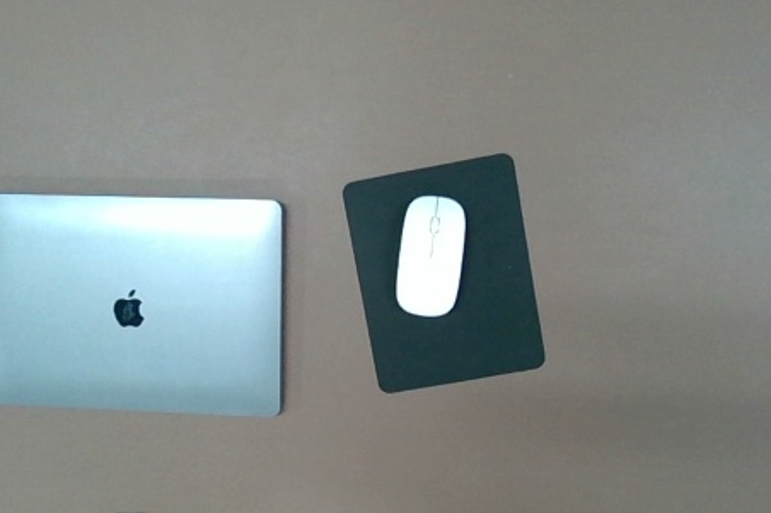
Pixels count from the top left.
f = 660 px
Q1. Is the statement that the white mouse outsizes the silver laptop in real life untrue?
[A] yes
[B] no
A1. A

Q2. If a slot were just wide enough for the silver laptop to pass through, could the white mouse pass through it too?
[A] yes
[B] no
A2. A

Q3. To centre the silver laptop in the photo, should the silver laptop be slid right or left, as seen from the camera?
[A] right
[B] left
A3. A

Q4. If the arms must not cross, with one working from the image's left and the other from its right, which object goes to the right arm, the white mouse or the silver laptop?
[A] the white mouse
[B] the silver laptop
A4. A

